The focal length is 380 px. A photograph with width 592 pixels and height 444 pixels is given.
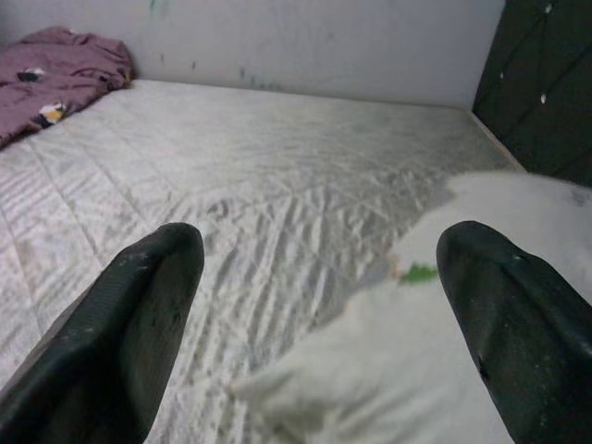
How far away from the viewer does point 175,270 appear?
0.268ft

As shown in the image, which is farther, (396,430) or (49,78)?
(49,78)

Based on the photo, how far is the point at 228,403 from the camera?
39.7 centimetres

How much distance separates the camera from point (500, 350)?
73mm

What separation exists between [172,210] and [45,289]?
9.35 inches

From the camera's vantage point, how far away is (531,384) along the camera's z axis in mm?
65

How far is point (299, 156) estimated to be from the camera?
0.909 meters

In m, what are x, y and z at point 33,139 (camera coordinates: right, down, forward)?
(-0.637, -0.200, 0.909)

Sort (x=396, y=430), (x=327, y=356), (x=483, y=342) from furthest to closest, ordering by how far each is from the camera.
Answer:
(x=327, y=356)
(x=396, y=430)
(x=483, y=342)

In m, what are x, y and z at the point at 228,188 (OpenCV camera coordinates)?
(-0.140, -0.068, 0.768)

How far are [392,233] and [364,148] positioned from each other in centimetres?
36.5

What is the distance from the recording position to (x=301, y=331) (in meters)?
0.483

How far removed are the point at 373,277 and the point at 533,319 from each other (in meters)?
0.353

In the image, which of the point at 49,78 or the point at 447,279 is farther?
the point at 49,78

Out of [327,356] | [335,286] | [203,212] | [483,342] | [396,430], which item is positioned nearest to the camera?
[483,342]

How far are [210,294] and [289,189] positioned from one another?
0.324m

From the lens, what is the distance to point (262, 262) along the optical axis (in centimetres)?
58.8

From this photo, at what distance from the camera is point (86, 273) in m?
0.544

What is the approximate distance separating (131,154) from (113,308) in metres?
0.894

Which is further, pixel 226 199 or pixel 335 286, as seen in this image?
pixel 226 199

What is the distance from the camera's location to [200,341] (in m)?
0.458

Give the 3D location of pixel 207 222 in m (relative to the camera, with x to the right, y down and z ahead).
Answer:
(-0.159, 0.001, 0.665)

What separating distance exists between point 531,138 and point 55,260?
1015 mm
